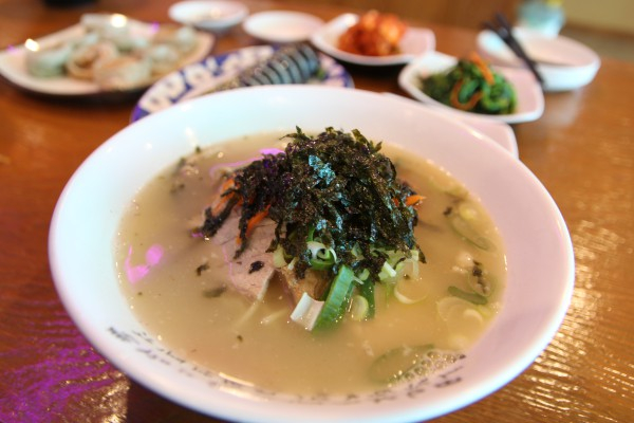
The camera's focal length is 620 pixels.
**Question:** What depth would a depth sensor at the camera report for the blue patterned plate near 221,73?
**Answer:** approximately 56.3 cm

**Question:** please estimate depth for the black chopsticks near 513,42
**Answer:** approximately 59.9 cm

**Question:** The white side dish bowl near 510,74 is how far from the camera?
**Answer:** approximately 57.4 cm

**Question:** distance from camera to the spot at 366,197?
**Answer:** approximately 34.2 cm

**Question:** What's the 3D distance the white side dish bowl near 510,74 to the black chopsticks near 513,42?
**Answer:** approximately 4.5 cm

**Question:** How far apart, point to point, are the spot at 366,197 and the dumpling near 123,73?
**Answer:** approximately 28.9 cm

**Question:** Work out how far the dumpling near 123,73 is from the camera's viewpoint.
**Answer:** approximately 52.7 cm

